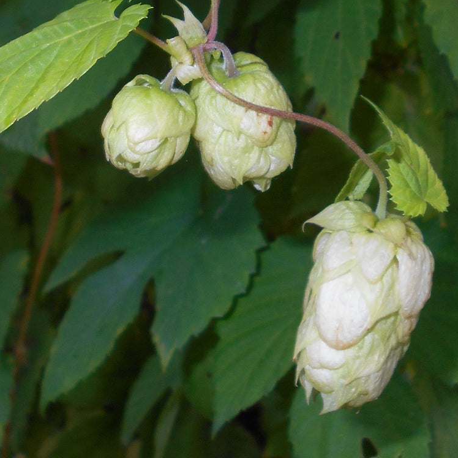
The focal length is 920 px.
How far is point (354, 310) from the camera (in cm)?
17.5
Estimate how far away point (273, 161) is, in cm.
19.5
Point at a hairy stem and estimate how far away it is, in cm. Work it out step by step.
Pixel: (303, 119)
Endpoints: (191, 51), (387, 185)
Span in pixels = sqrt((387 - 191)**2 + (185 - 51)**2) = 237 px
Physical span ~ 4.8 cm
Distance from the camera = focal length * physical span / span in pixels = 920 * 4.8 / 237 = 18.6 cm
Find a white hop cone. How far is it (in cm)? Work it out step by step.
Pixel: (360, 302)
Endpoints: (334, 409), (376, 218)
Span in pixels = sqrt((376 - 334)**2 + (409 - 218)**2) = 196 px
Physical span ~ 3.8 cm
Distance from the camera = focal length * physical span / span in pixels = 920 * 3.8 / 196 = 17.8 cm
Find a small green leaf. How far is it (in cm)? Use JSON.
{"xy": [19, 82], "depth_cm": 18.5}
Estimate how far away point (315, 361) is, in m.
0.178
